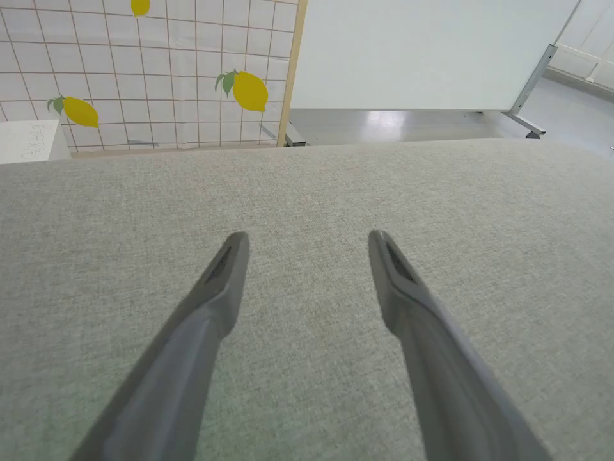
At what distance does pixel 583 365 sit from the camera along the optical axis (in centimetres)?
14.6

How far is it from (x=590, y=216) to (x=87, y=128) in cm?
77.9

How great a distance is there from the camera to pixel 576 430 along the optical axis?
123mm

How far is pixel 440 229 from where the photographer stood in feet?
0.66

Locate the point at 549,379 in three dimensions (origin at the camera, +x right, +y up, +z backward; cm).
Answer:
(10.6, -6.5, -13.7)

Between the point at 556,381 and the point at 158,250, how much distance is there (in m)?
0.19

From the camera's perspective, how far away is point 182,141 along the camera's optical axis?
2.268ft

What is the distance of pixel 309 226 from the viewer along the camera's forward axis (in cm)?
17.7

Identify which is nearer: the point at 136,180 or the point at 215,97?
the point at 136,180

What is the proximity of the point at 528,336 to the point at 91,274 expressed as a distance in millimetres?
201

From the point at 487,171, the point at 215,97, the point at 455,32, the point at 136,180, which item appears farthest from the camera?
the point at 455,32

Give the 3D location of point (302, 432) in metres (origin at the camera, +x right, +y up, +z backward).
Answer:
(-0.002, -0.066, -0.103)

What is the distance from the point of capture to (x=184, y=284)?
0.437ft

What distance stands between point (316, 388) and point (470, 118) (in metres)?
1.53

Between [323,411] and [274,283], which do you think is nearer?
[323,411]

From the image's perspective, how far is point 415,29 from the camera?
3.021 feet

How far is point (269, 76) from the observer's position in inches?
26.29

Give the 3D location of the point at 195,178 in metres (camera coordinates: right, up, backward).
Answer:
(-0.071, 0.033, -0.194)

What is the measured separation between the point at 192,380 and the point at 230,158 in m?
0.18

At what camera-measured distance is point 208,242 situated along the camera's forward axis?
0.15 m

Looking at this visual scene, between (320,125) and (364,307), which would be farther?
(320,125)

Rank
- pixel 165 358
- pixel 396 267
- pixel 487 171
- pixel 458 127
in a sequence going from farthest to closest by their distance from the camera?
pixel 458 127
pixel 487 171
pixel 396 267
pixel 165 358

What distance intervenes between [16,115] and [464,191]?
73.6 centimetres
